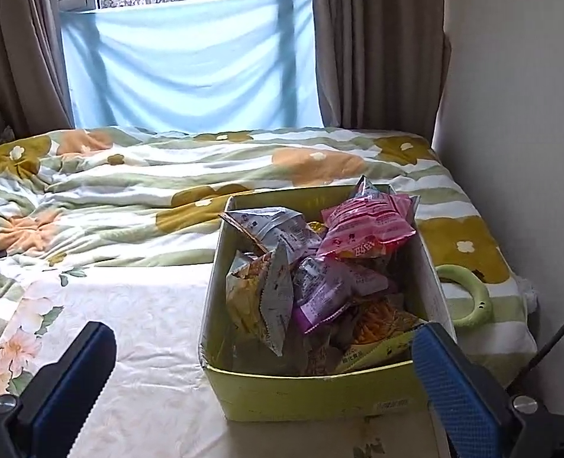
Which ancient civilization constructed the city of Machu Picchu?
The Inca civilization
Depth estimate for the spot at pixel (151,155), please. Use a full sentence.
The image puts the spot at pixel (151,155) at a depth of 123.3 cm.
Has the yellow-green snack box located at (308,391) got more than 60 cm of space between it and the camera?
no
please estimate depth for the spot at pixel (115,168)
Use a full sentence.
The distance from the camera to the spot at pixel (115,168) is 116.4 cm.
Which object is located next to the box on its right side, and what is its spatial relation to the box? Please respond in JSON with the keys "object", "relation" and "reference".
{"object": "green ring-shaped object", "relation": "to the right of", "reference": "box"}
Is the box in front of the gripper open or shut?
The box is open at the top.
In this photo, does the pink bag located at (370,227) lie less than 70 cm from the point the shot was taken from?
yes
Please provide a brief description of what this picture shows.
The picture shows an indoor scene in which a robotic gripper faces a yellow-green box of colorful packaged items, with patterned bedding and a curtained window behind it.
